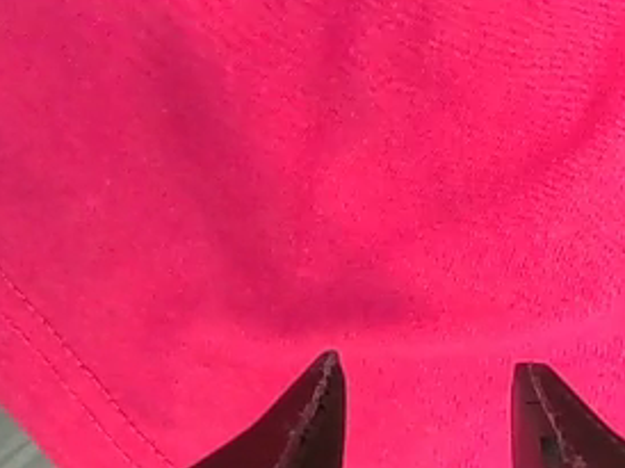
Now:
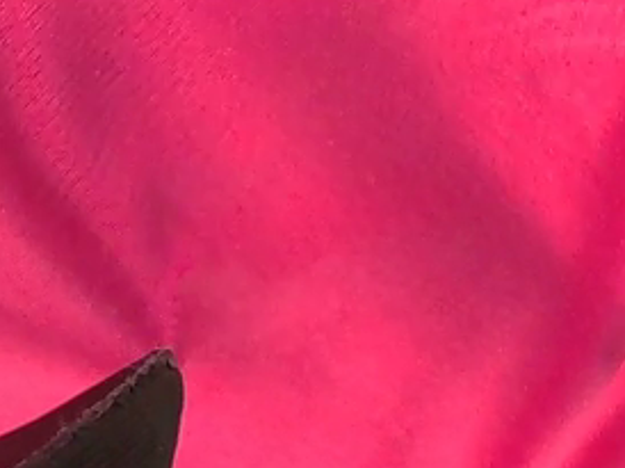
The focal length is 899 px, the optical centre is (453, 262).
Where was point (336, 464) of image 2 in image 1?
out of view
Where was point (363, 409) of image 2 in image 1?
out of view
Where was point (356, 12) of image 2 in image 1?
[550, 239]
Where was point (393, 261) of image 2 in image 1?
hidden
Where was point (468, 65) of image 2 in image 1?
out of view
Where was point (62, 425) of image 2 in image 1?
on the gripper
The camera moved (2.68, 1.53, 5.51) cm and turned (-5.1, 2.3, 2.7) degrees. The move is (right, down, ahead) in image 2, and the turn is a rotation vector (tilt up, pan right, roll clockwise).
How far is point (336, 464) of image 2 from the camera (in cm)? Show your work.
Match in image 1: out of view, so can't triangulate
Estimated depth: about 17.5 cm
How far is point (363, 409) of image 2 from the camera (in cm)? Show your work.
Match in image 1: out of view, so can't triangulate
Estimated depth: about 16.9 cm
